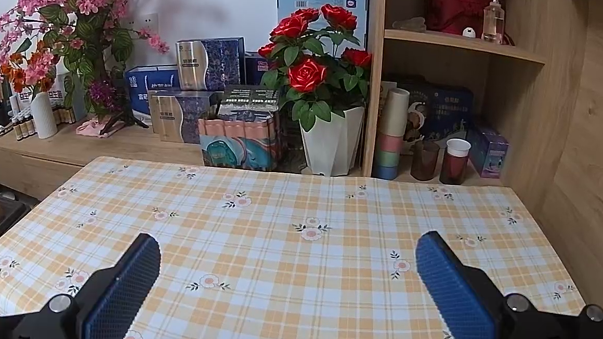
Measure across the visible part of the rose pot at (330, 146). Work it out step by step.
Physical size ≈ 13.6 cm
Opposite edges: (303, 147), (357, 140)
Apparent size = √((357 - 303)² + (147 - 140)²) = 54 px
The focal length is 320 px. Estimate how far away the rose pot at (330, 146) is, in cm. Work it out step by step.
Depth = focal length · physical size / apparent size = 320 · 13.6 / 54 = 80.6 cm
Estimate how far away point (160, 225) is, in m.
0.59
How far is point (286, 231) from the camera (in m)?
0.59
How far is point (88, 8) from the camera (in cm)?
60.6
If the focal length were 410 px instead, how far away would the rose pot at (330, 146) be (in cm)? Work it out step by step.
Depth = focal length · physical size / apparent size = 410 · 13.6 / 54 = 103.3 cm
